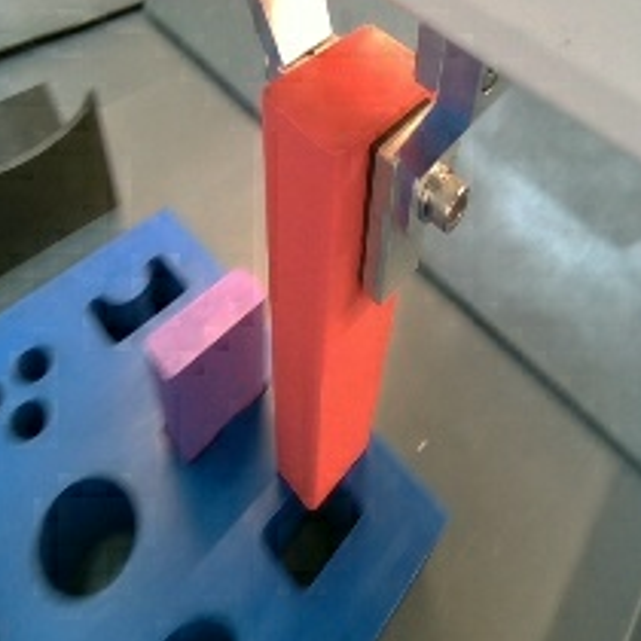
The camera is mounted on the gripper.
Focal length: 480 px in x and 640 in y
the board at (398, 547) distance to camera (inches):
8
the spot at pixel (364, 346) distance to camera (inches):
7
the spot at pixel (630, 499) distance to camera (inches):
12
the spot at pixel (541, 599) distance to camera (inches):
10
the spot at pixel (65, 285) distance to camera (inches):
11
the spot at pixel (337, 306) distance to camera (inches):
6
